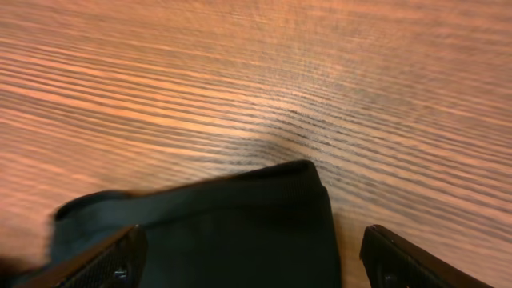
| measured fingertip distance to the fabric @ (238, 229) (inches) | 2 |
